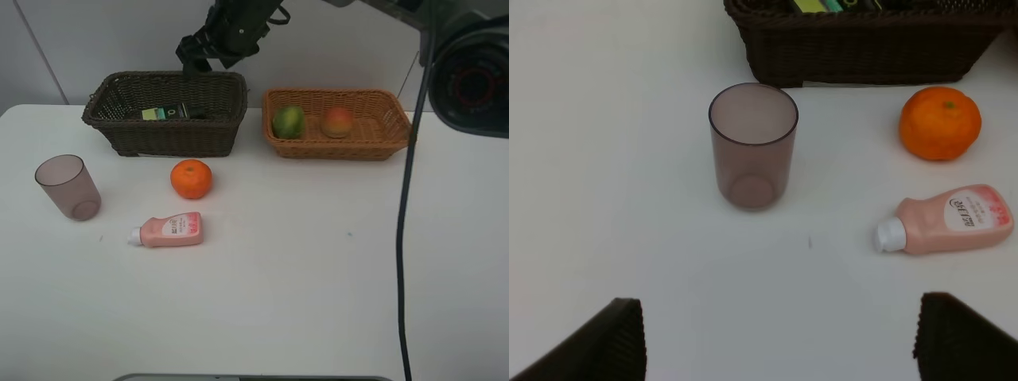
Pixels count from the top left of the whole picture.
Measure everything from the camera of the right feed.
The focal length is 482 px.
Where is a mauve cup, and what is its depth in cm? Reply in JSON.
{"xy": [752, 144], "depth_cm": 35.5}
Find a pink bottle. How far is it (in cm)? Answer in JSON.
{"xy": [951, 229], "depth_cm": 39.9}
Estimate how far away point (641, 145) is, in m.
0.488
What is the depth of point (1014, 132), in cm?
50.7
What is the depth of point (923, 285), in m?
0.402
